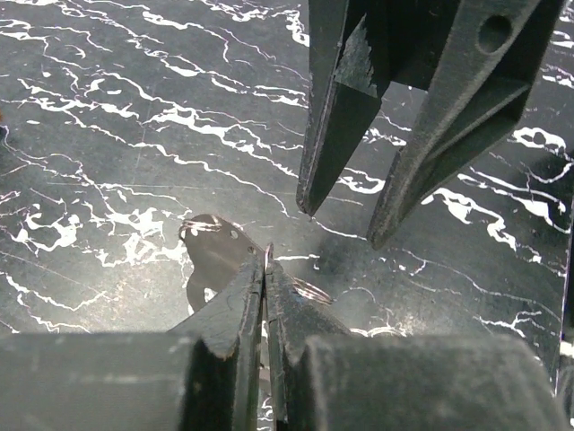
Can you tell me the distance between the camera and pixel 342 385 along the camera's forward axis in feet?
0.101

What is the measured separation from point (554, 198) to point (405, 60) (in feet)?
0.685

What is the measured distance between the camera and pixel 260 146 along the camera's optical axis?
0.310m

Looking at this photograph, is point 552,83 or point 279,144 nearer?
point 279,144

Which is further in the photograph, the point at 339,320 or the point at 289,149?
the point at 289,149

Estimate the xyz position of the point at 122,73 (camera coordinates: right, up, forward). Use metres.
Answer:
(-0.149, 0.129, 0.344)

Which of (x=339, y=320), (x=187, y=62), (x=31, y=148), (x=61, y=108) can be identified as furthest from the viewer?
(x=187, y=62)

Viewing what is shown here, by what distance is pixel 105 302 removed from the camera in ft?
0.765

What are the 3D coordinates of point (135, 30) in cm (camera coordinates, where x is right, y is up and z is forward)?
(-15.1, 18.5, 38.0)

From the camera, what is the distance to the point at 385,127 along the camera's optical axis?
0.332 metres

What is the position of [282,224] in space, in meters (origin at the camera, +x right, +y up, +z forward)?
(-0.003, -0.007, 0.273)

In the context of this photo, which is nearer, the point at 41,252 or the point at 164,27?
the point at 41,252

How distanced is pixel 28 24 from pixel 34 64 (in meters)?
0.066

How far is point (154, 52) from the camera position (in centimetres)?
36.3

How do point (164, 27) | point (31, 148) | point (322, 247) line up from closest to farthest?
1. point (322, 247)
2. point (31, 148)
3. point (164, 27)

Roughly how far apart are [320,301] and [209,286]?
0.071 metres

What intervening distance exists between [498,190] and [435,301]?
0.373ft

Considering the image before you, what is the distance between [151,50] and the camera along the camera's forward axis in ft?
1.192

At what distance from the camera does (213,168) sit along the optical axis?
295 mm

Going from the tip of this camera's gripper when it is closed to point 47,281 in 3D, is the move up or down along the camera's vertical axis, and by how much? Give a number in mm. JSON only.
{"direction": "down", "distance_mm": 23}

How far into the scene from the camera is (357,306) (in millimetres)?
246

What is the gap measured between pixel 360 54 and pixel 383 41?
0.076 ft

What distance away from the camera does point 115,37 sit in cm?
37.1

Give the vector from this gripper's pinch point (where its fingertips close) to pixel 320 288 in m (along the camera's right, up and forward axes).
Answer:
(0.030, -0.028, 0.101)

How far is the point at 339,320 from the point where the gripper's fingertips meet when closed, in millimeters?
110

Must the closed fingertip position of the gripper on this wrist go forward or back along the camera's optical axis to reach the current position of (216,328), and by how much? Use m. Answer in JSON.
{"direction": "back", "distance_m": 0.069}

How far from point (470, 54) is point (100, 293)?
229mm
